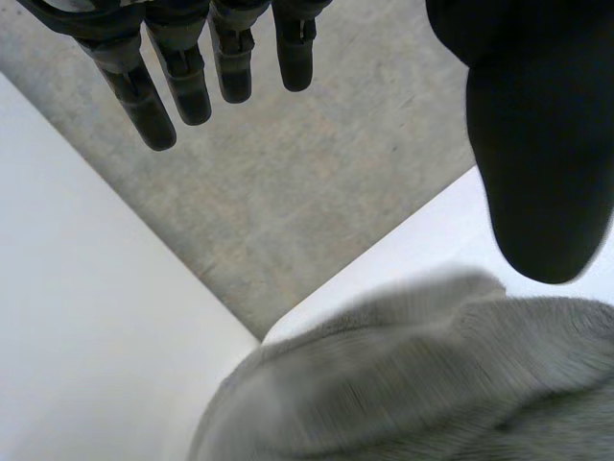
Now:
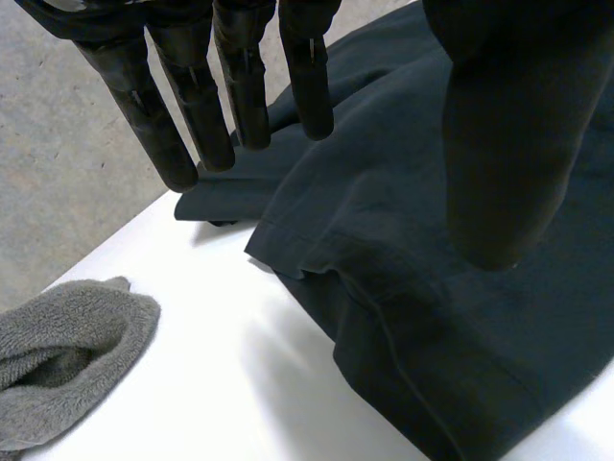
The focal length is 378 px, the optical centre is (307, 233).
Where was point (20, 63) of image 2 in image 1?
[334, 44]
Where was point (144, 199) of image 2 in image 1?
[431, 188]
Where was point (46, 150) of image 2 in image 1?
[345, 134]
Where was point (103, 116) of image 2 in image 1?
[401, 94]
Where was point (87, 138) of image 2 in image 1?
[384, 120]
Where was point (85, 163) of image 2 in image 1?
[379, 147]
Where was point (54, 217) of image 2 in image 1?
[343, 206]
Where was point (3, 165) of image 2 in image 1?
[308, 151]
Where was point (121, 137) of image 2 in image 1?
[416, 117]
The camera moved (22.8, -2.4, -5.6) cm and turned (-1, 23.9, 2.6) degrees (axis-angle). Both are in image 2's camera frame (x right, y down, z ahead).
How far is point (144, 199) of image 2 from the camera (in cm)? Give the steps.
Same point in image 1: (431, 188)
Lens distortion: small
Corrected for the turn = (431, 188) rotated by (1, -23.9, -2.6) degrees = (267, 182)
Parallax in x = 267 − 144 = 123 px
Pixels from centre = 267 − 307 = -40 px
Depth = (focal length × move right − pixels from centre × move ahead) / parallax = (378 × 22.8 − (-40) × (-5.6)) / 123 = (8618.4 − 224) / 123 = 8394.4 / 123 = 68.2 cm
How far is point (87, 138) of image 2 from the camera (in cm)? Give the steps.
Same point in image 1: (384, 120)
Lens distortion: small
Corrected for the turn = (384, 120) rotated by (1, -23.9, -2.6) degrees = (219, 112)
Parallax in x = 219 − 87 = 132 px
Pixels from centre = 219 − 307 = -88 px
Depth = (focal length × move right − pixels from centre × move ahead) / parallax = (378 × 22.8 − (-88) × (-5.6)) / 132 = (8618.4 − 492.8) / 132 = 8125.6 / 132 = 61.6 cm
